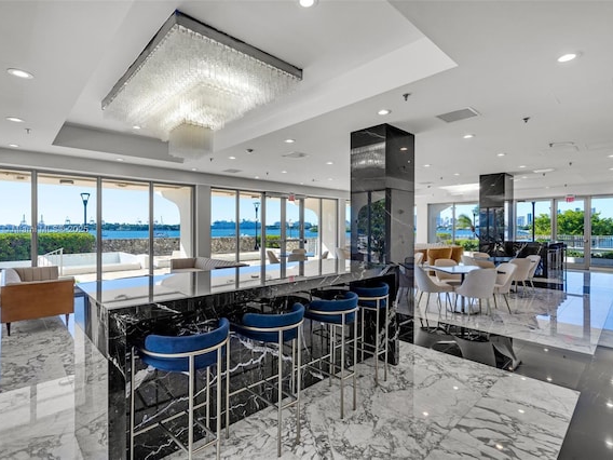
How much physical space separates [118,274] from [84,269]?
0.70 meters

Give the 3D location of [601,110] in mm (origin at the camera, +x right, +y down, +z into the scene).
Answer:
(3442, -1395, 3940)

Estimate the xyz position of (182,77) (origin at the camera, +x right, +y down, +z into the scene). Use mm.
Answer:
(-1186, -1458, 3075)

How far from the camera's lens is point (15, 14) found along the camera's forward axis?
6.68 feet

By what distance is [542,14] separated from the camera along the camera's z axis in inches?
85.0

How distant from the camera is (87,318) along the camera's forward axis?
2.21m

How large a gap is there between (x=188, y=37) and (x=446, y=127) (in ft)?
11.4

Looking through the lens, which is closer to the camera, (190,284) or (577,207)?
(190,284)

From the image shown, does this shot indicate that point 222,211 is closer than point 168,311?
No

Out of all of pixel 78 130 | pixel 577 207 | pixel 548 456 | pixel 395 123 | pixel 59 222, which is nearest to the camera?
pixel 548 456

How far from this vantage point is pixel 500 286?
588cm

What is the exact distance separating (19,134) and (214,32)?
4.04 meters

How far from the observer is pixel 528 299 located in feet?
22.9

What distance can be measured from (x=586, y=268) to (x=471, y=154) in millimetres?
8934

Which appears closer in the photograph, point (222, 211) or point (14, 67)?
point (14, 67)

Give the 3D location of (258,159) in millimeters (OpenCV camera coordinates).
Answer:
(-994, -1444, 6629)

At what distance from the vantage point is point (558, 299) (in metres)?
6.93

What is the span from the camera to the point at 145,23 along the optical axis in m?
2.72

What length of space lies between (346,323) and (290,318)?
2.58 ft

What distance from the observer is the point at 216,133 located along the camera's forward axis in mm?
5859

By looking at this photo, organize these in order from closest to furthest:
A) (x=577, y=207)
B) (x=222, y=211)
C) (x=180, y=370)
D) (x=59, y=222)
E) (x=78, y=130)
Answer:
(x=180, y=370) → (x=78, y=130) → (x=59, y=222) → (x=222, y=211) → (x=577, y=207)

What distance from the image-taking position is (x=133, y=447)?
2050 mm

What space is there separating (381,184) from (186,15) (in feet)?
9.44
